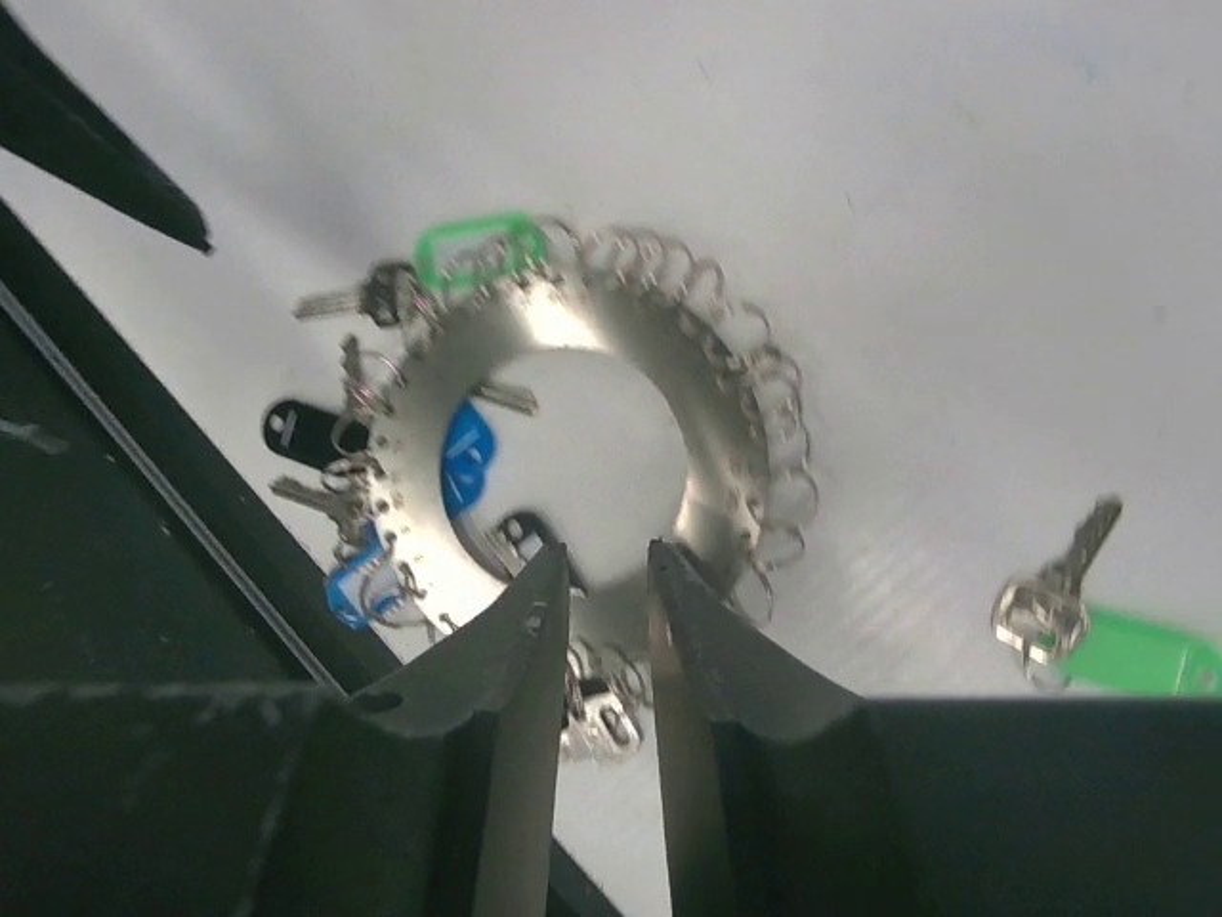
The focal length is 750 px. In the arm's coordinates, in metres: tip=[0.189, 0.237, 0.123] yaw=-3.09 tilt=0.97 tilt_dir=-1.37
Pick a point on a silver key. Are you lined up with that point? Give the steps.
Silver key: at (1041, 619)
Spot straight below the gripper: (675, 541)
Error right in the picture ≈ 0.113 m
Error up in the picture ≈ -0.023 m
Picture right, in the arm's axes = (cos(yaw), sin(yaw)) = (cos(-3.09), sin(-3.09)) = (-0.999, -0.052)
Picture up, in the arm's axes = (-sin(yaw), cos(yaw)) = (0.052, -0.999)
Move = error right * picture right + error up * picture up = 0.113 * (-0.999, -0.052) + (-0.023) * (0.052, -0.999) = (-0.114, 0.017) m
New position = tip + move = (0.189, 0.237) + (-0.114, 0.017) = (0.075, 0.254) m
Distance to move = sqrt((-0.114)^2 + 0.017^2) = 0.115 m
Lined up (within 0.02 m)? 0.115 >= 0.02, so no
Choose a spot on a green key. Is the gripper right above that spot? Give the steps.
Green key: at (1127, 654)
Spot straight below the gripper: (675, 541)
Error right in the picture ≈ 0.134 m
Error up in the picture ≈ -0.032 m
Picture right, in the arm's axes = (cos(yaw), sin(yaw)) = (cos(-3.09), sin(-3.09)) = (-0.999, -0.052)
Picture up, in the arm's axes = (-sin(yaw), cos(yaw)) = (0.052, -0.999)
Move = error right * picture right + error up * picture up = 0.134 * (-0.999, -0.052) + (-0.032) * (0.052, -0.999) = (-0.136, 0.025) m
New position = tip + move = (0.189, 0.237) + (-0.136, 0.025) = (0.053, 0.262) m
Distance to move = sqrt((-0.136)^2 + 0.025^2) = 0.138 m
Lined up (within 0.02 m)? 0.138 >= 0.02, so no
